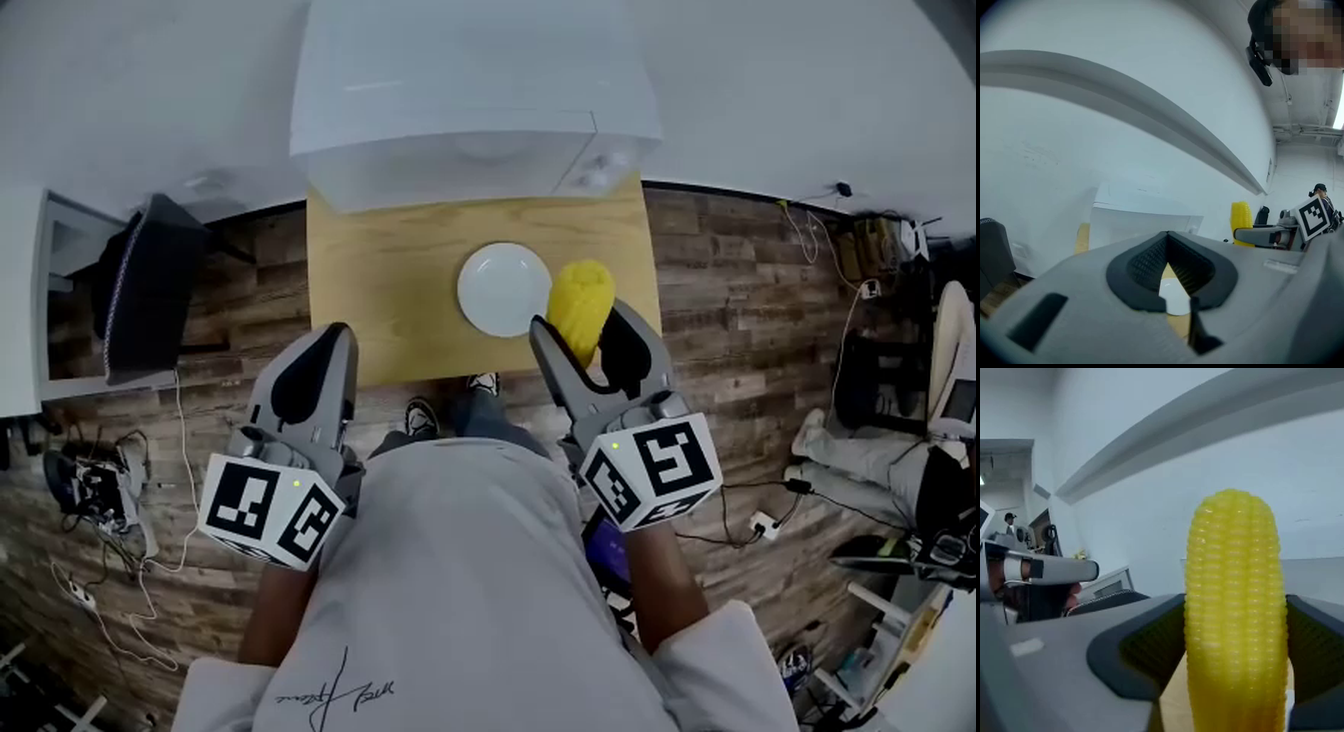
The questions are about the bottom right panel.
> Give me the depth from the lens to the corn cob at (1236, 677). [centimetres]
About 7.1 centimetres
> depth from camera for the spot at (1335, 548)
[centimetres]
About 39.2 centimetres
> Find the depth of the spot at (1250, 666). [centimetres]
About 6.9 centimetres
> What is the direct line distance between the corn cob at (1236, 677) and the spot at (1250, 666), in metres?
About 0.008 metres
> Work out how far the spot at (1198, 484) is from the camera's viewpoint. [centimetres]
About 74.3 centimetres
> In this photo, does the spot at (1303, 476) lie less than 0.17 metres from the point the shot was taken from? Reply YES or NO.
NO
